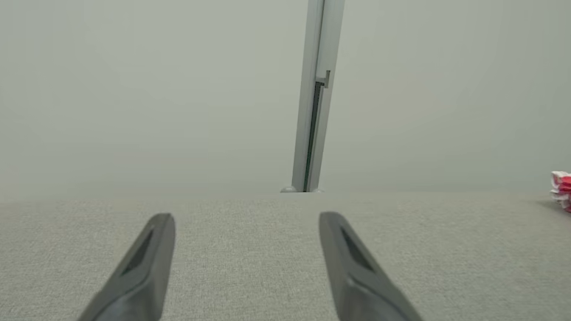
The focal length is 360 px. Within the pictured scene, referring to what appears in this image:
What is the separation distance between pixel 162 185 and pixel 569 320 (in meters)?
0.720

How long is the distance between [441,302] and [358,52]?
580 millimetres

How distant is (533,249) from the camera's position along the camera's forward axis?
402 mm

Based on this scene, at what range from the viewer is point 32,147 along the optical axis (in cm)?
71.9

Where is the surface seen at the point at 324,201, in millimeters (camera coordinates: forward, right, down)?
(490, 52, 56)

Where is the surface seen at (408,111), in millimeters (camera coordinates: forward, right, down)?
(838, 270, -105)

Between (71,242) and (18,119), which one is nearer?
(71,242)

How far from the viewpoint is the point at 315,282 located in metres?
0.314

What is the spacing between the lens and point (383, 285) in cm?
7.7

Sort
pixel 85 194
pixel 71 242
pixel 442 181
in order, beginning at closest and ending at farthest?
pixel 71 242, pixel 85 194, pixel 442 181

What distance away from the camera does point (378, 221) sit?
442mm

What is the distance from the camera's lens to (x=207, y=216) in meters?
0.428

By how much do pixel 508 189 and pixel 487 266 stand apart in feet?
2.307

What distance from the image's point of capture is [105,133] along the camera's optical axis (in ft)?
2.432

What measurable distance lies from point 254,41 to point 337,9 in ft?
0.562

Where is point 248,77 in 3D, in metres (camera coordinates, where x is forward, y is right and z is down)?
(0.763, -0.077, -0.170)

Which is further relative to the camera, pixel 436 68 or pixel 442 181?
pixel 442 181

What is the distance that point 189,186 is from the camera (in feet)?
2.645

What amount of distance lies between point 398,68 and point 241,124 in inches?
13.70

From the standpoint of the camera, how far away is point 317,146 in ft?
2.747

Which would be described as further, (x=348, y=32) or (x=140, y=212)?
(x=348, y=32)

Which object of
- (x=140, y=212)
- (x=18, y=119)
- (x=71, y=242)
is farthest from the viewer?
(x=18, y=119)

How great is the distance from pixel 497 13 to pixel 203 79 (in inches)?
24.24
